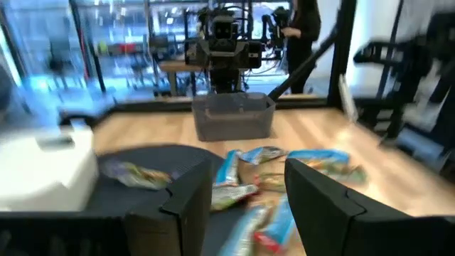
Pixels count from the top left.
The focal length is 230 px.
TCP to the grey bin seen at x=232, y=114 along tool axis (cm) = 42
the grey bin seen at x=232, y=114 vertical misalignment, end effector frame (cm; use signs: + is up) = -9
